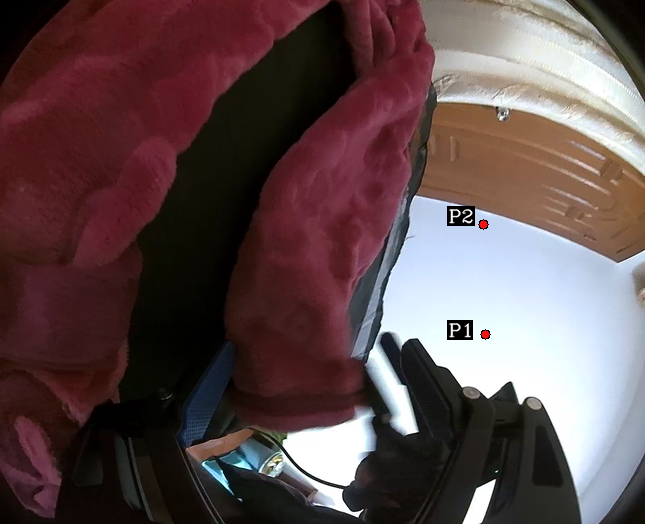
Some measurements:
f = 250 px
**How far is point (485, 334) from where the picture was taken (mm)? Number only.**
1010

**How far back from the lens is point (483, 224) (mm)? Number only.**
1115

